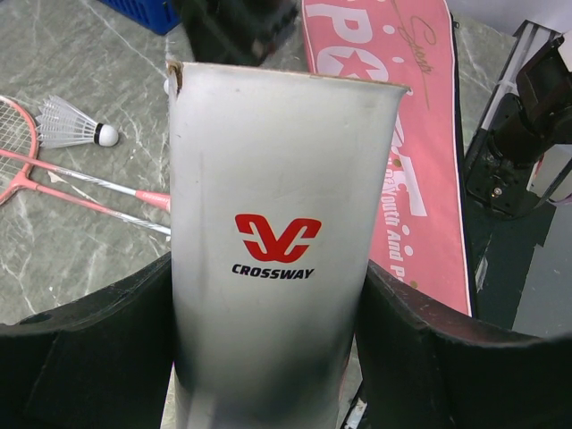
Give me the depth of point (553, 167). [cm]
47.3 cm

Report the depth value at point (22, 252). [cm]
37.6 cm

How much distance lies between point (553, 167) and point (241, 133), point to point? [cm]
55.0 cm

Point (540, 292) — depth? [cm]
39.4 cm

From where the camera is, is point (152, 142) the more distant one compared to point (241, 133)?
Yes

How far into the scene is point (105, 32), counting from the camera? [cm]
51.8 cm

